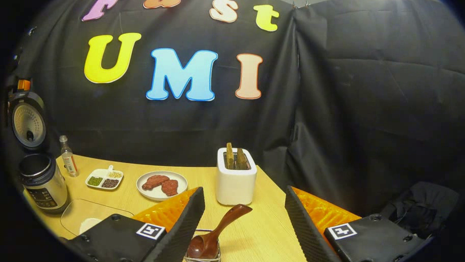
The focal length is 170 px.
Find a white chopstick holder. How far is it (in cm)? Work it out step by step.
Pixel: (235, 184)
Endpoints: (217, 174), (256, 175)
Size in pixels = √((256 − 217)² + (175 − 174)²) = 39 px
Actual size ≈ 11.9 cm
Depth = focal length × actual size ÷ size in pixels = 170 × 11.9 ÷ 39 = 51.9 cm
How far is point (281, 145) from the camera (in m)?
1.060
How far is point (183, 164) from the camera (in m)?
0.867
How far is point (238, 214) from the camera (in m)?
0.262
